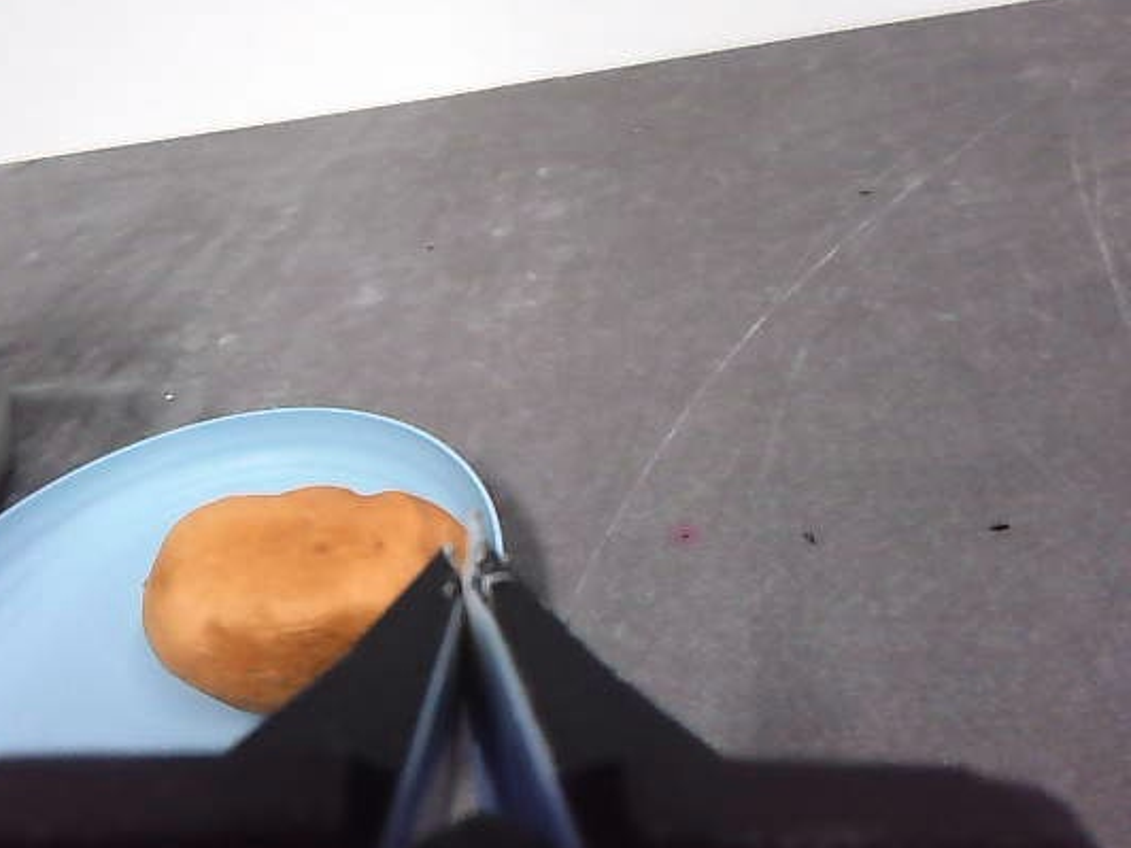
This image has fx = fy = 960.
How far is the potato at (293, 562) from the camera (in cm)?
25.3
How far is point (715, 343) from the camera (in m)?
0.391
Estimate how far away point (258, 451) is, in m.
0.366
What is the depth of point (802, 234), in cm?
44.9
